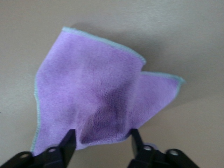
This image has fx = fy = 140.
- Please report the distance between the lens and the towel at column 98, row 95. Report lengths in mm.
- 154 millimeters
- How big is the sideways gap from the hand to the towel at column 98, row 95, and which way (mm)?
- left 6 millimeters
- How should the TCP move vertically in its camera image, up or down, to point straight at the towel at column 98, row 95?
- up
